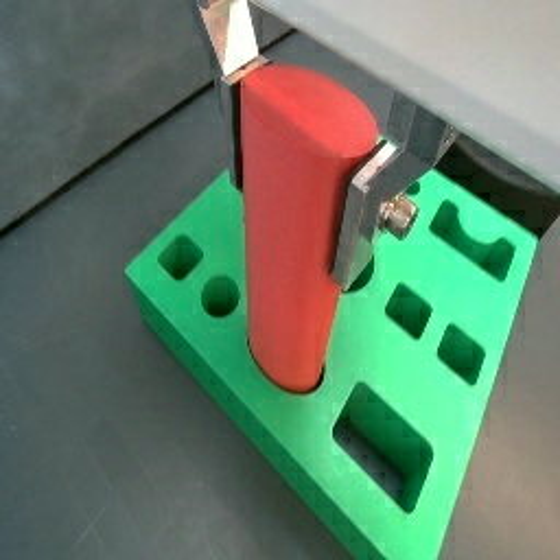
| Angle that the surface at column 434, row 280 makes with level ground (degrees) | 0 degrees |
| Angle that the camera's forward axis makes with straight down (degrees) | 36 degrees |
